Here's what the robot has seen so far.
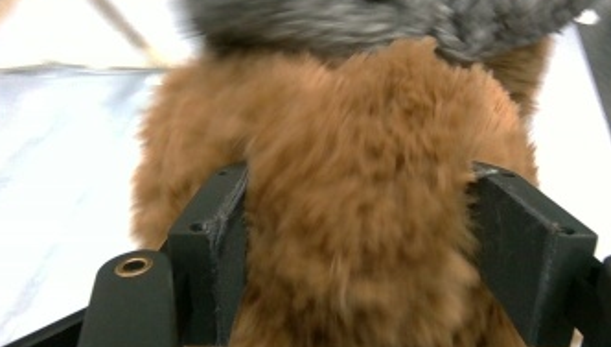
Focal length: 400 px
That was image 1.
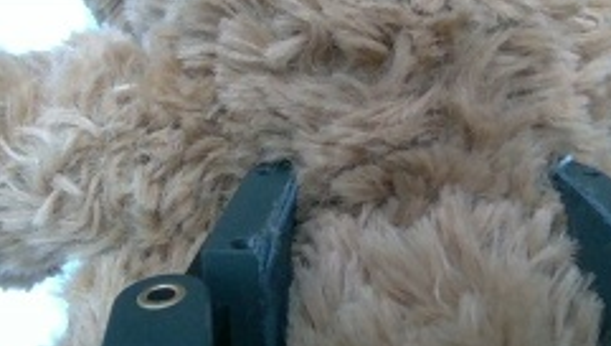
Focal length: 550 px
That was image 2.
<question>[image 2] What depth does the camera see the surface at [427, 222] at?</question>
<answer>0.087 metres</answer>
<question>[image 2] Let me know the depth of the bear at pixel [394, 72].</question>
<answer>0.092 metres</answer>
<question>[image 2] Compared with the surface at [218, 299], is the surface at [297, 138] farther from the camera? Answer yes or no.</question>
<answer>yes</answer>
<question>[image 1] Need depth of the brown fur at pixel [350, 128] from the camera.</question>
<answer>0.092 metres</answer>
